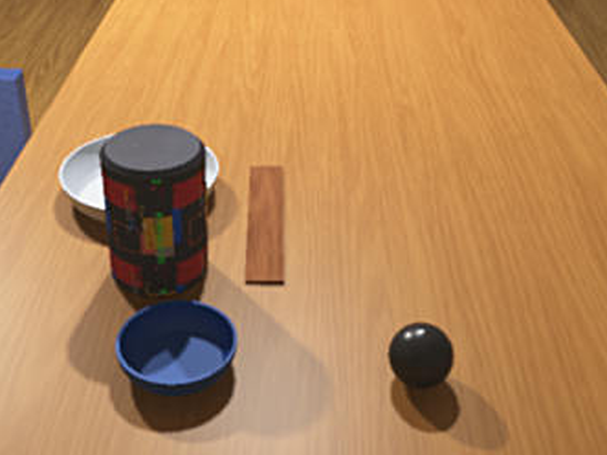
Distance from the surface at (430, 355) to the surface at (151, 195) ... 21.1 cm
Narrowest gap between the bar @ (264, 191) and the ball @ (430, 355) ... 11.1 cm
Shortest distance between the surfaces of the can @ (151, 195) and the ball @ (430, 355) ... 15.7 cm
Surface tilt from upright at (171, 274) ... 0 deg
